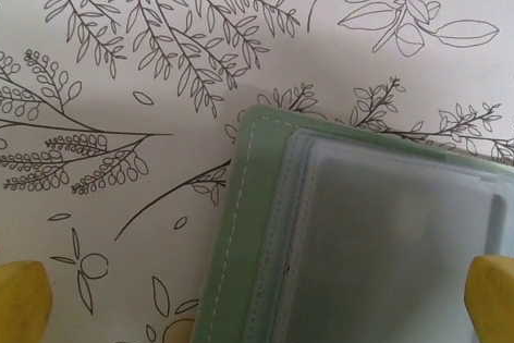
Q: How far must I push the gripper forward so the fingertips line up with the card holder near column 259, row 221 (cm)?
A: around 1.4 cm
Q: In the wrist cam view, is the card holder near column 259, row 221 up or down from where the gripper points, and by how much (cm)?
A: up 0.4 cm
